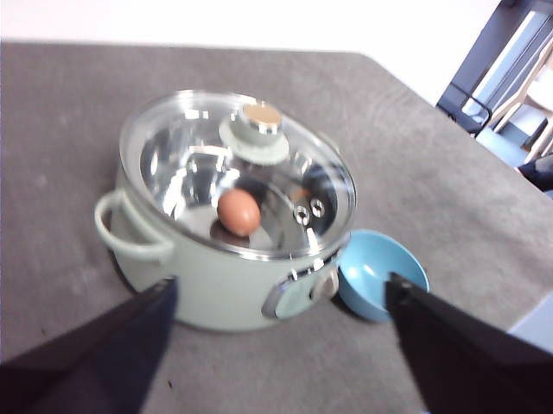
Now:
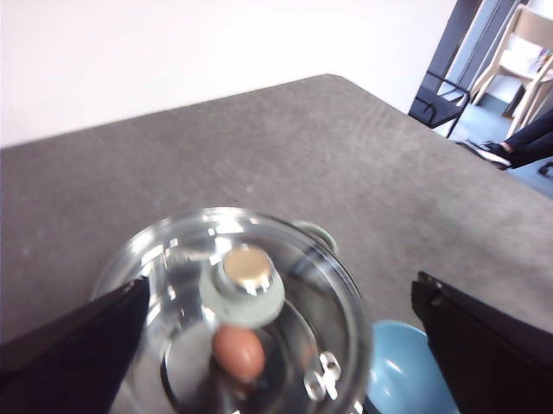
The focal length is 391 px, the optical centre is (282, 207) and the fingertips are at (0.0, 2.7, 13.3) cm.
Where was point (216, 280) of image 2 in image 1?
[234, 126]
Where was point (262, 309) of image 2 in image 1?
[267, 154]
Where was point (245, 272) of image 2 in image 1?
[260, 118]
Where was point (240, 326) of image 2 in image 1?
[248, 166]
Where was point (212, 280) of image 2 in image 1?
[230, 128]
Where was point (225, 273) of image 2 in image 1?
[244, 115]
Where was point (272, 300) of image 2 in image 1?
[276, 151]
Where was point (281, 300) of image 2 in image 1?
[285, 153]
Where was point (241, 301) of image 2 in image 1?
[252, 144]
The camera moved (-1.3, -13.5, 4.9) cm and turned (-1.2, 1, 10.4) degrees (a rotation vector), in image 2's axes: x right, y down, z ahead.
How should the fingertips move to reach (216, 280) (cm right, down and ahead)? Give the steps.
Match in image 1: (234, 126)
Lens distortion: small
Corrected for the turn = (234, 126) rotated by (1.2, -1, -10.4) degrees = (212, 128)
Shift in y = 128 - 280 = -152 px
Pixels from centre = 128 - 207 = -79 px
Depth = (focal length × move down - pixels from centre × move ahead) / shift = (391 × (-13.5) - (-79) × 4.9) / (-152) = (-5278.5 - (-387.1)) / (-152) = -4891.4 / (-152) = 32.2 cm
Right of the camera = (x - centre x) × depth / focal length = (216 - 282) × 32.2 / 391 = -5.4 cm
Down from the camera = (y - centre y) × depth / focal length = (280 - 207) × 32.2 / 391 = 6.0 cm
From the fingertips = (right, down, depth) - fingertips = (-5.4, 6.0, 32.2) - (0.0, 2.7, 13.3) = (-5.4, 3.3, 18.9) cm
Between the fingers? no
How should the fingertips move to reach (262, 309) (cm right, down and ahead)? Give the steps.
Match in image 1: (267, 154)
Lens distortion: small
Corrected for the turn = (267, 154) rotated by (1.2, -1, -10.4) degrees = (250, 150)
Shift in y = 150 - 309 = -159 px
Pixels from centre = 150 - 207 = -57 px
Depth = (focal length × move down - pixels from centre × move ahead) / shift = (391 × (-13.5) - (-57) × 4.9) / (-159) = (-5278.5 - (-279.3)) / (-159) = -4999.2 / (-159) = 31.4 cm
Right of the camera = (x - centre x) × depth / focal length = (262 - 282) × 31.4 / 391 = -1.6 cm
Down from the camera = (y - centre y) × depth / focal length = (309 - 207) × 31.4 / 391 = 8.2 cm
From the fingertips = (right, down, depth) - fingertips = (-1.6, 8.2, 31.4) - (0.0, 2.7, 13.3) = (-1.6, 5.5, 18.1) cm
Between the fingers? no
